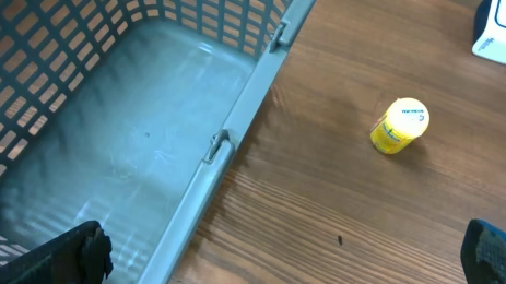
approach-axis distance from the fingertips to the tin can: 35.5 centimeters
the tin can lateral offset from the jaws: Right 15.5 centimeters
